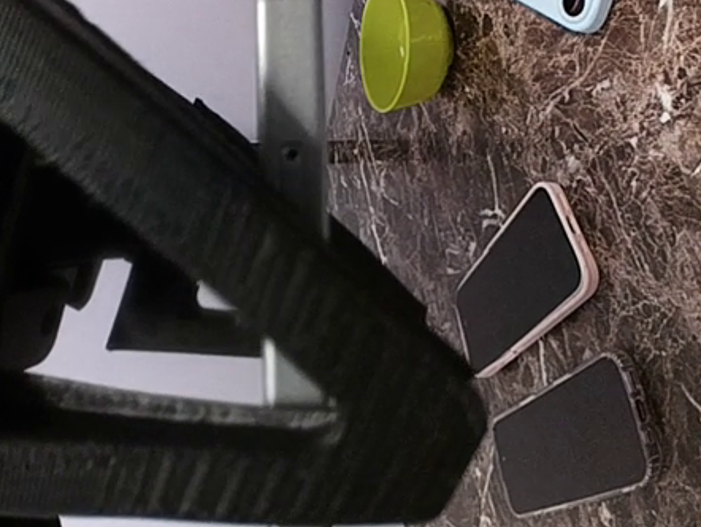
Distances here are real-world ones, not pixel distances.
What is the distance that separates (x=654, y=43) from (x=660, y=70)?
1.4 cm

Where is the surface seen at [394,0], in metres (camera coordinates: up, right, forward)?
(0.223, 0.041, 0.429)

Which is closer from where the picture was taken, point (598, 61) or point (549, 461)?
point (598, 61)

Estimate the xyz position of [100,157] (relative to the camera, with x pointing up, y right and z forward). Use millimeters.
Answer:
(10, -22, 45)

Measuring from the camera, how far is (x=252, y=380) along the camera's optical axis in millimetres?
695

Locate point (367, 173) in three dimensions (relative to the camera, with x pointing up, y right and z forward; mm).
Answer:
(108, 21, 654)

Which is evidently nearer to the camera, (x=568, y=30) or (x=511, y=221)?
(x=568, y=30)

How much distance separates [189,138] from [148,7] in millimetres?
735

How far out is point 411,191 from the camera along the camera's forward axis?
0.529 m

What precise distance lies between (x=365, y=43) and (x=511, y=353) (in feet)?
0.976

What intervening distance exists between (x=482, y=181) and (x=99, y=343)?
55.1 centimetres

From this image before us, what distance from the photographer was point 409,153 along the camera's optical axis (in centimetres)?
52.4

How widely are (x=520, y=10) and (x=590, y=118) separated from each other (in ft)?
0.319

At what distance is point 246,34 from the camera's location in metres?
0.732

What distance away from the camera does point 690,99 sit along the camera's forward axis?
0.206 metres

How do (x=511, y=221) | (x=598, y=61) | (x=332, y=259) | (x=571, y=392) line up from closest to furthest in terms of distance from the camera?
(x=332, y=259), (x=598, y=61), (x=571, y=392), (x=511, y=221)

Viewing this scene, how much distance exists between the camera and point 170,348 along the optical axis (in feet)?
0.424

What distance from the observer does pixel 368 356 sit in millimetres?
53

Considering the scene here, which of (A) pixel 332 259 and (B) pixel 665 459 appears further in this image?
(B) pixel 665 459

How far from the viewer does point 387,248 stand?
1.979 feet

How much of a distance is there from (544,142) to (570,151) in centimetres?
2.5

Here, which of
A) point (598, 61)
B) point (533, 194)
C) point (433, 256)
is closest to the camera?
point (598, 61)

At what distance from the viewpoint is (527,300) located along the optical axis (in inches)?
13.00
